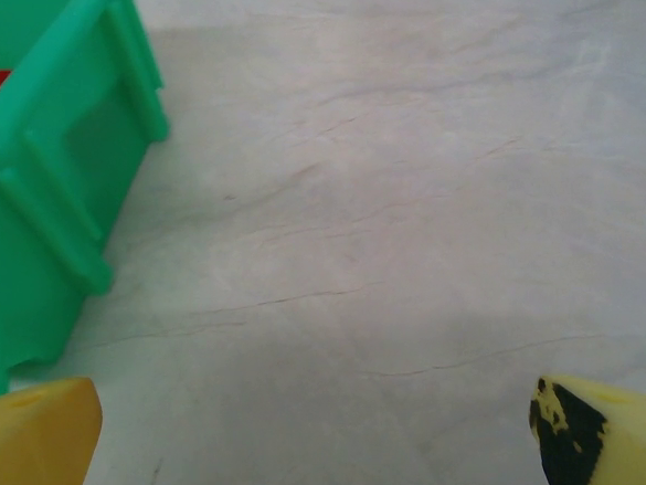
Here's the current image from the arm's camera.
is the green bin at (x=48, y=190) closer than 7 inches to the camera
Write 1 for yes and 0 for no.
1
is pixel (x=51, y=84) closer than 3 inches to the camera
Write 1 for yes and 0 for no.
0
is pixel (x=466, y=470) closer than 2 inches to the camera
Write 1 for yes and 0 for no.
0
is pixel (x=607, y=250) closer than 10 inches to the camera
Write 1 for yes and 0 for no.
1
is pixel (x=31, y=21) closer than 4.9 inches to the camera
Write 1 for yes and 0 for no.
0
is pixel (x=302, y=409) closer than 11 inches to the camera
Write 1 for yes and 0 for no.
1
